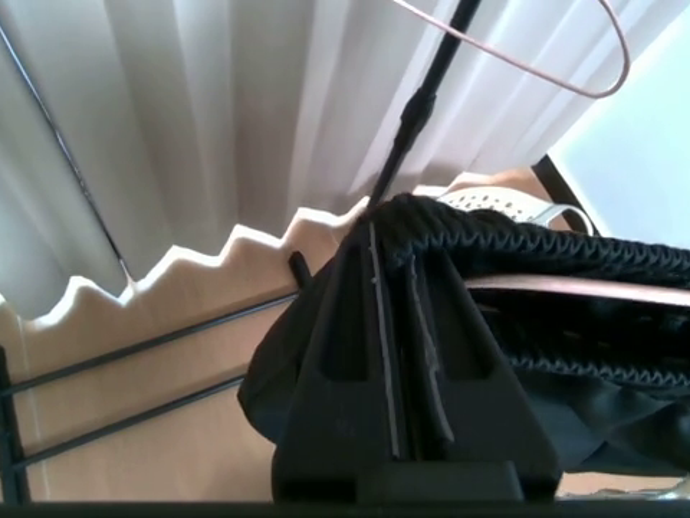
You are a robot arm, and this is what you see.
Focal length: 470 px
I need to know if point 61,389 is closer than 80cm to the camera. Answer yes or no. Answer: no
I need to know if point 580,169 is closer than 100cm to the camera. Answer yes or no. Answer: no
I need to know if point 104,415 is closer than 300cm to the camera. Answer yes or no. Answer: yes
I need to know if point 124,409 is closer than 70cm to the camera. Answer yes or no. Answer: no
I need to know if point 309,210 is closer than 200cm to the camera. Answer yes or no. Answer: yes
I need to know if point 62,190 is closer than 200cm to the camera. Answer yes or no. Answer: yes
